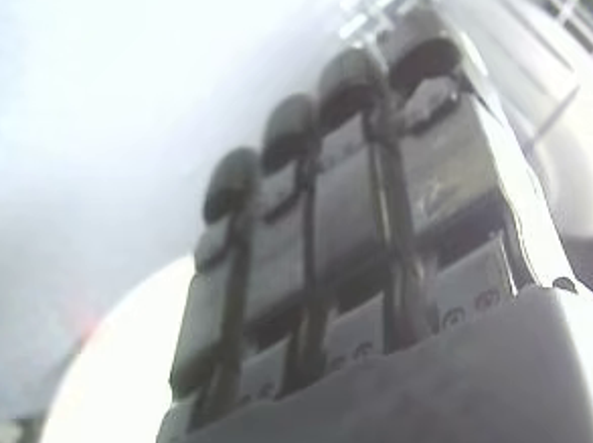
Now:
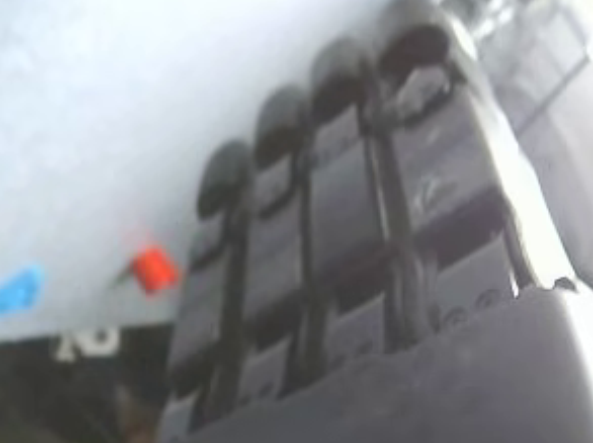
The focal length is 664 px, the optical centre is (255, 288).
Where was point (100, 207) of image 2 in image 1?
[30, 301]
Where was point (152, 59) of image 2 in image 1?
[53, 168]
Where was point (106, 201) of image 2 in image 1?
[36, 294]
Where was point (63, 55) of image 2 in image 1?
out of view
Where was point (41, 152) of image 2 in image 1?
out of view
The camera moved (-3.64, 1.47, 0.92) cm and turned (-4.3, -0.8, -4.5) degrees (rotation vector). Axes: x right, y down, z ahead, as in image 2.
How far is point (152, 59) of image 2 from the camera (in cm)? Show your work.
Match in image 1: (53, 168)
Lens distortion: small
Without the rotation = (53, 168) rotated by (4.3, 0.8, 4.5) degrees = (72, 101)
Shift in x = 72 - 152 = -80 px
Pixels from centre = 72 - 255 = -183 px
Depth = (focal length * move right - pixels from centre * move ahead) / shift = (664 * (-3.64) - (-183) * 0.92) / (-80) = (-2416.96 - (-168.36)) / (-80) = -2248.6 / (-80) = 28.1 cm
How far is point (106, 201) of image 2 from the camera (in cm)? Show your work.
Match in image 1: (36, 294)
Lens distortion: small
Without the rotation = (36, 294) rotated by (4.3, 0.8, 4.5) degrees = (48, 227)
Shift in x = 48 - 106 = -58 px
Pixels from centre = 48 - 255 = -207 px
Depth = (focal length * move right - pixels from centre * move ahead) / shift = (664 * (-3.64) - (-207) * 0.92) / (-58) = (-2416.96 - (-190.44)) / (-58) = -2226.52 / (-58) = 38.4 cm
